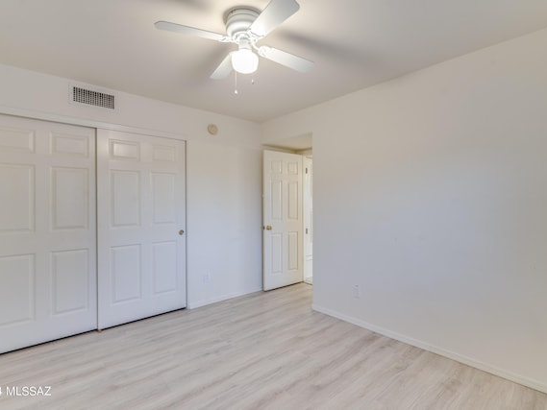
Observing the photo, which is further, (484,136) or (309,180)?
(309,180)

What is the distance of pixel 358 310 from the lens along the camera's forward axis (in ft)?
9.63

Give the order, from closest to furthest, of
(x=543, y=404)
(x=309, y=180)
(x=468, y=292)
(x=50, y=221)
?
(x=543, y=404)
(x=468, y=292)
(x=50, y=221)
(x=309, y=180)

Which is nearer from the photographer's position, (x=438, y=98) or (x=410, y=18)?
(x=410, y=18)

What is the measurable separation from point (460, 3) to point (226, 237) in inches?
126

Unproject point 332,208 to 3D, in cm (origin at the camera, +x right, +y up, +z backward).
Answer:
(67, -4, -319)

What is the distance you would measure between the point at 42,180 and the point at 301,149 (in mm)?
3306

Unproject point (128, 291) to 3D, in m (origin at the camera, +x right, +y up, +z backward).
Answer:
(-1.56, -0.93, -3.03)

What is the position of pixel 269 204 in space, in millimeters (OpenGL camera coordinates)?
(-52, 15, -4008)

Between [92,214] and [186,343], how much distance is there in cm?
156

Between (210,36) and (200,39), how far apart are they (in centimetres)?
42

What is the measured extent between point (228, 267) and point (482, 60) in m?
3.37

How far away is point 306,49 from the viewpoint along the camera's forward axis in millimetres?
2160

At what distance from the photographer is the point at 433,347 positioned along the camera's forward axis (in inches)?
93.7

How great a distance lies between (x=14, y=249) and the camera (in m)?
2.44

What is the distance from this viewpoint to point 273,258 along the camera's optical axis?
407cm

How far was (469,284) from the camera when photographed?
7.21ft

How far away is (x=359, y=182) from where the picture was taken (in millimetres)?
2930

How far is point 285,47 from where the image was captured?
2.15 m

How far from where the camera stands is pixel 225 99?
316cm

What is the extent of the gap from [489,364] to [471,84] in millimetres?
2131

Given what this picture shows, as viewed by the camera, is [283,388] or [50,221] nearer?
[283,388]

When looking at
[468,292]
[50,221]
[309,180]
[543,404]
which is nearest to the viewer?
[543,404]
